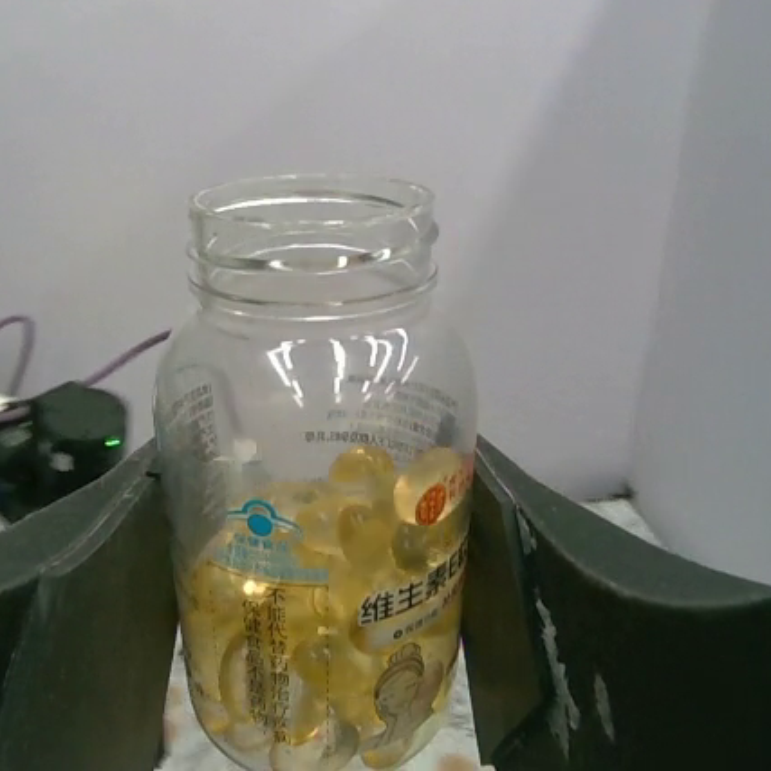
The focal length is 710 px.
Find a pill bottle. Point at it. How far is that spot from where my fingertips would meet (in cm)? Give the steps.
Where the fingertips would meet: at (322, 437), depth: about 14.9 cm
Pill bottle: at (318, 392), depth: about 9.5 cm
Forward = object depth - fingertip depth = 9.5 - 14.9 = -5.4 cm
Right of the fingertips: about 0.0 cm
Down from the fingertips: about -1.3 cm
Distance = sqrt(forward^2 + right^2 + down^2) = sqrt((-5.4)^2 + 0.0^2 + (-1.3)^2) = 5.6 cm
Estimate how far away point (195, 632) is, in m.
0.114
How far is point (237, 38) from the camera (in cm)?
66.7
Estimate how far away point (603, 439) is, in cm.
96.2
